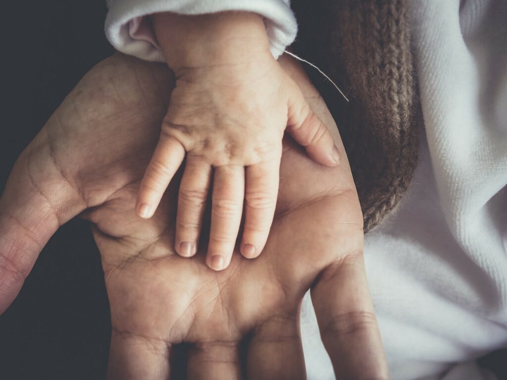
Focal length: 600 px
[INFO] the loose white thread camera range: 20.0 cm
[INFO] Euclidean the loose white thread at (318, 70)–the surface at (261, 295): 7.8 cm
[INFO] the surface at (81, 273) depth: 21.4 cm
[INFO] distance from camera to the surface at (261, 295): 17.4 cm
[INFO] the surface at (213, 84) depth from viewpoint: 16.5 cm
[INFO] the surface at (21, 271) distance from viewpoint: 17.8 cm
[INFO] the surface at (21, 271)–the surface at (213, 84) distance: 8.0 cm
